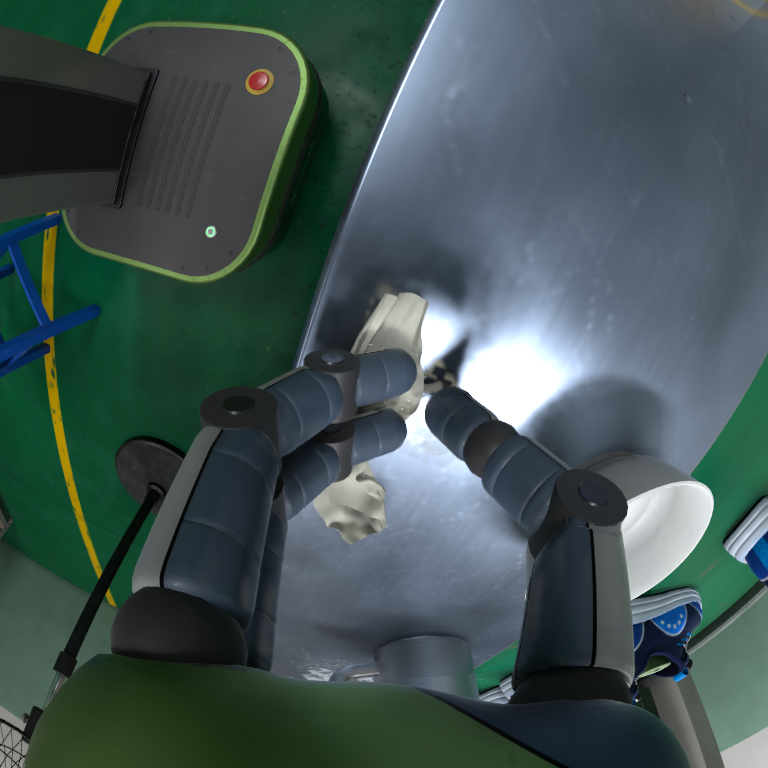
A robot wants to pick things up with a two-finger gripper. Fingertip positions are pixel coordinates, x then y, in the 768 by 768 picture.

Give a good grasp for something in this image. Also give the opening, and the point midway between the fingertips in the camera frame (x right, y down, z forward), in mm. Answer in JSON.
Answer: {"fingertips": [[245, 93], [272, 68]], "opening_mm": 58, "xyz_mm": [-198, -479, 433]}

